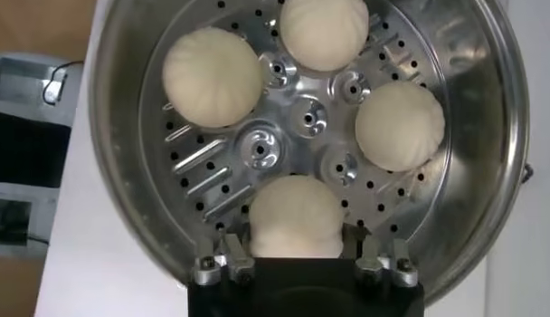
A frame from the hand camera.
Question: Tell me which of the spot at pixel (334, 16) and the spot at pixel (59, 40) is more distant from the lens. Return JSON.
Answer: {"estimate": "spot at pixel (59, 40)"}

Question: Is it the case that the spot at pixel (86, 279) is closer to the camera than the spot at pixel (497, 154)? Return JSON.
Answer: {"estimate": false}

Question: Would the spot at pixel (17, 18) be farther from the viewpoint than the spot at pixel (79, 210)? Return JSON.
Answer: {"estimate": true}

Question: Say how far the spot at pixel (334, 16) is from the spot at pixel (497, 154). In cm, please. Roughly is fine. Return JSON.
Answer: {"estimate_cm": 16}

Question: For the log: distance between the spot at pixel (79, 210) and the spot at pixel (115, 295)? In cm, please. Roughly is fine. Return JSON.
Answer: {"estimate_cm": 11}

